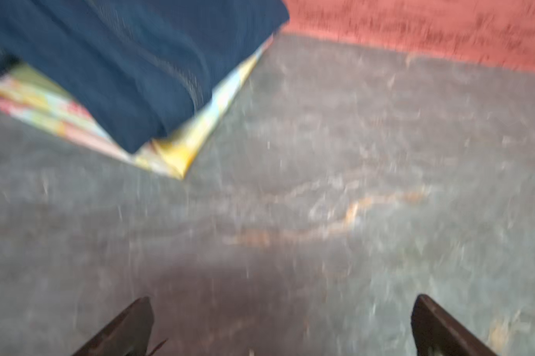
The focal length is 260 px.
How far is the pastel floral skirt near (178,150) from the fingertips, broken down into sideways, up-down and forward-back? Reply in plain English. Expressed in the hand's own frame, the displacement to the pastel floral skirt near (178,150) is 7.9 cm to the left, 0.4 cm up and 12.0 cm forward.
